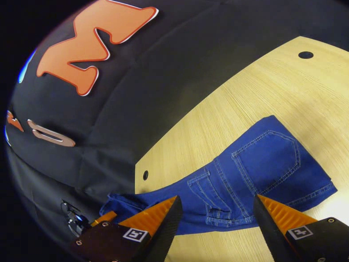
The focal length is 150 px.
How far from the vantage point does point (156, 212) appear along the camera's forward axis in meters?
0.109

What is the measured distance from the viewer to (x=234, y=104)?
0.402 meters

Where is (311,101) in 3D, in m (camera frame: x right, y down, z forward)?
(0.296, -0.085, 0.201)

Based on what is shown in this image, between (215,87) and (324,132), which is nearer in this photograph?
(324,132)

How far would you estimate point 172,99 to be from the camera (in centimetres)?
49.0

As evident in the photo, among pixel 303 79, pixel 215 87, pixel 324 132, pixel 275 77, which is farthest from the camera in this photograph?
pixel 215 87

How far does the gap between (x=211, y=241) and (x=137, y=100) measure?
0.507m

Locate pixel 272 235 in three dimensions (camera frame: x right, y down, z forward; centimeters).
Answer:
(6.0, 8.4, 5.4)

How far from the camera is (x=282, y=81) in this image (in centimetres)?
29.4

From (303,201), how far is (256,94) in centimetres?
34.1

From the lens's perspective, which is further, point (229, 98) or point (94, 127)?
point (94, 127)

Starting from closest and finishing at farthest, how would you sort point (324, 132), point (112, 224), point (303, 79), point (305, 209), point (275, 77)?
point (112, 224)
point (305, 209)
point (324, 132)
point (303, 79)
point (275, 77)

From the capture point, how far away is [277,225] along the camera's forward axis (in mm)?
58

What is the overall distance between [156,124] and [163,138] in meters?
0.113

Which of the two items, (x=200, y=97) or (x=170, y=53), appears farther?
(x=200, y=97)

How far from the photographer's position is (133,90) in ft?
1.384

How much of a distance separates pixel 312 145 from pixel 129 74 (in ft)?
1.609

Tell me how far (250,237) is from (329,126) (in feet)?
1.002

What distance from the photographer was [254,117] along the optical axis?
321 mm

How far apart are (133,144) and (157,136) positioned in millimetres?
124

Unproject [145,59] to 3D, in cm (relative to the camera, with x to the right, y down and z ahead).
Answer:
(-9.3, -22.2, 34.7)

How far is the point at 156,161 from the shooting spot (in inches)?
24.13

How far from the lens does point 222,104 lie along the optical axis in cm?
44.8
